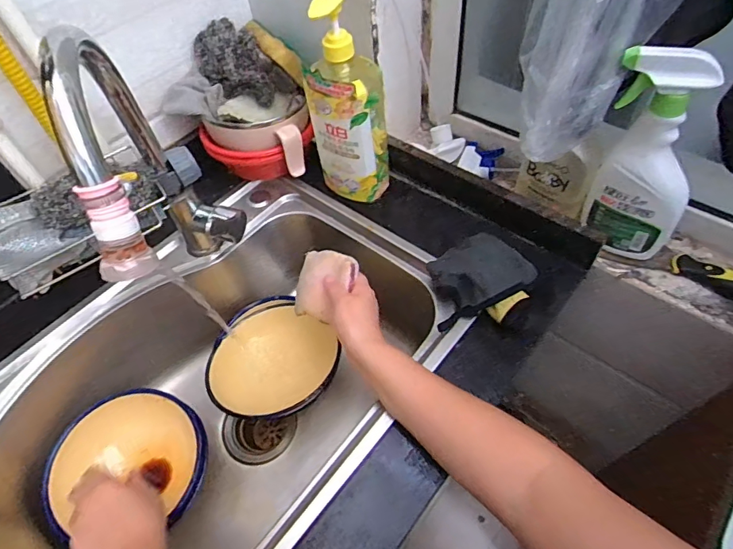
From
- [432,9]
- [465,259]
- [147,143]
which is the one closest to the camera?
[147,143]

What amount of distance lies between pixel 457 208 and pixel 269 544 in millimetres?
471

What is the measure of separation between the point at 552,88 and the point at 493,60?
39.7 centimetres

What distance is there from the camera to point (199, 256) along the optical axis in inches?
25.07

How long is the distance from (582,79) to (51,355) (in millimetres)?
689

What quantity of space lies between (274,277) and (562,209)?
45.7cm

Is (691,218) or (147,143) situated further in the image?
(691,218)

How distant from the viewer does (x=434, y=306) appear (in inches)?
22.46

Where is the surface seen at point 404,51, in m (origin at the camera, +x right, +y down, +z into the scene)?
(0.054, -0.316, 0.634)

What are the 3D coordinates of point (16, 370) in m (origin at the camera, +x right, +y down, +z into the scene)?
(-0.435, 0.120, 0.555)

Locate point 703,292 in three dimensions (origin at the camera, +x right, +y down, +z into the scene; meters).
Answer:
(0.404, 0.022, 0.535)

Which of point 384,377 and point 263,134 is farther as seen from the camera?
point 263,134

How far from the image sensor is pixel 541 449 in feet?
1.211

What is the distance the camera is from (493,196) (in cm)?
58.6

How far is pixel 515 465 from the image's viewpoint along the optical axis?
364mm

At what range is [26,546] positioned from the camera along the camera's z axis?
0.507 meters

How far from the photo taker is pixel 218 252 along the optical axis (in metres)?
0.643

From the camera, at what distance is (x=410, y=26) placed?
61.5 cm

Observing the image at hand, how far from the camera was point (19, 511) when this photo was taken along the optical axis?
521 mm

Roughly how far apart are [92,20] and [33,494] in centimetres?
57.9

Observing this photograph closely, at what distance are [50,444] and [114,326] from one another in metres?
0.170

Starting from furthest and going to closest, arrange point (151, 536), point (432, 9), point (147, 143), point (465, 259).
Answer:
point (432, 9), point (465, 259), point (147, 143), point (151, 536)

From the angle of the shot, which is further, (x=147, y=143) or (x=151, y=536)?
(x=147, y=143)
